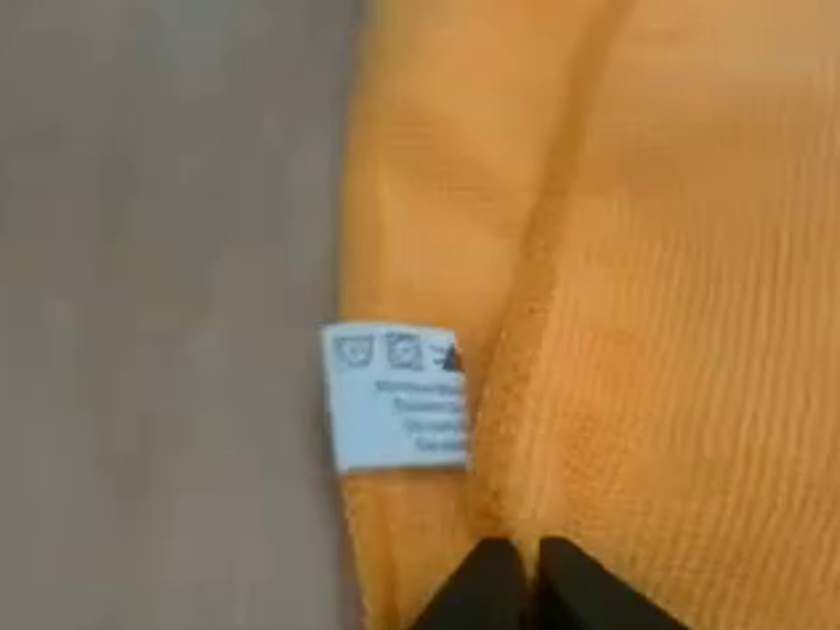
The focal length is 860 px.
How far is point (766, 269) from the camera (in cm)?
14.0
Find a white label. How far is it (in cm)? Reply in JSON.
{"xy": [400, 400], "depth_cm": 11.6}
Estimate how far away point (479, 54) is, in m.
0.15
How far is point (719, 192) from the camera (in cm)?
14.6
